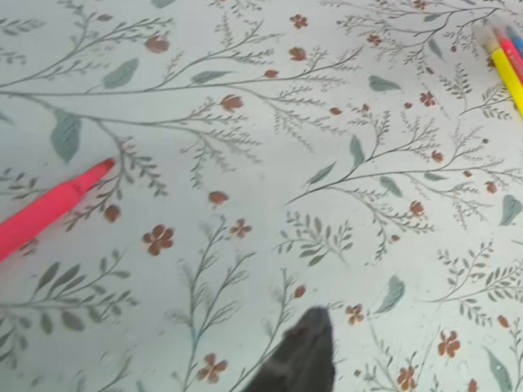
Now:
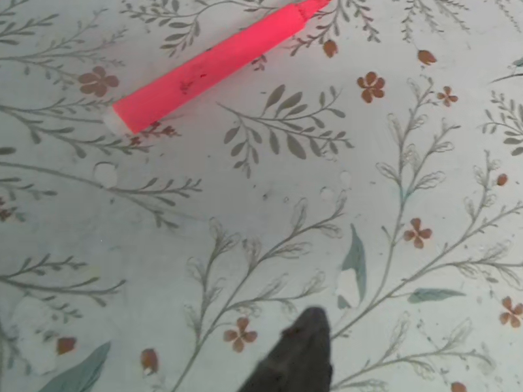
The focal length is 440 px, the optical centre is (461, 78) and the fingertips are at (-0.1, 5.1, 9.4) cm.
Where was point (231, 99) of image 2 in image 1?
out of view
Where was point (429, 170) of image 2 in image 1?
[223, 304]
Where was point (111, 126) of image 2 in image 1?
out of view
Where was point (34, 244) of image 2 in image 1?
out of view
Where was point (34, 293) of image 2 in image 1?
out of view
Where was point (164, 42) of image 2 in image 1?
out of view
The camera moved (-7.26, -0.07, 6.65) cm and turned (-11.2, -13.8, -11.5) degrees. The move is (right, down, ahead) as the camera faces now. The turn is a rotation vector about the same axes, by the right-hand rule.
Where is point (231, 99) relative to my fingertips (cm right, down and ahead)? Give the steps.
Match in image 1: out of view, so can't triangulate
Depth by eye ≈ 22.4 cm
Right of the camera = (x − centre x) × depth ÷ focal length = (231 − 461) × 22.4 ÷ 440 = -11.7 cm
Down from the camera = (y − centre y) × depth ÷ focal length = (99 − 78) × 22.4 ÷ 440 = 1.1 cm
From the fingertips = (right, down, depth) − fingertips = (-11.7, 1.1, 22.4) − (-0.1, 5.1, 9.4) = (-11.6, -4.0, 13.0) cm
Between the fingers? no
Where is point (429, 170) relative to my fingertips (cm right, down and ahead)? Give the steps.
Match in image 1: (223, 304)
Lens distortion: small
With the camera's turn undone = (223, 304) rotated by (11.2, 13.8, 11.5) degrees = (331, 156)
Shift in x = 331 − 429 = -98 px
Pixels from centre = 331 − 461 = -130 px
Depth = (focal length × move right − pixels from centre × move ahead) ÷ shift = (440 × (-7.26) − (-130) × 6.65) ÷ (-98) = (-3194.4 − (-864.5)) ÷ (-98) = -2329.9 ÷ (-98) = 23.8 cm
Right of the camera ≈ -1.8 cm
Down from the camera ≈ 4.7 cm
From the fingertips = (right, down, depth) − fingertips = (-1.8, 4.7, 23.8) − (-0.1, 5.1, 9.4) = (-1.7, -0.4, 14.4) cm
Between the fingers? no
